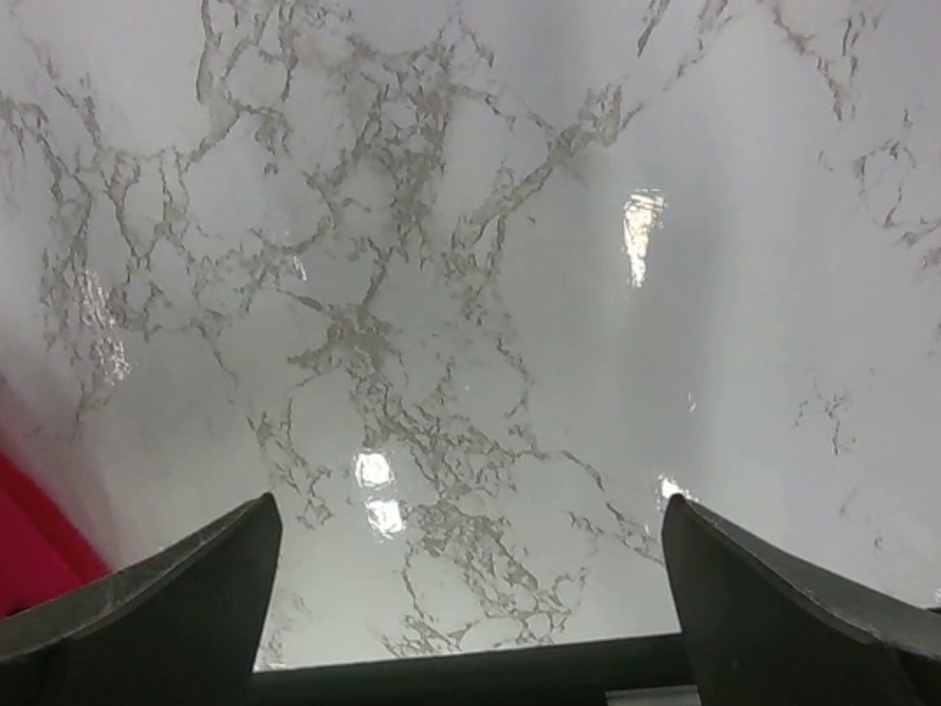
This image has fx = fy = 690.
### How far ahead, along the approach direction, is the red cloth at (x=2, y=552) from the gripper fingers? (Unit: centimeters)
3 centimeters

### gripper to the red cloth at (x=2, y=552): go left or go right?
left

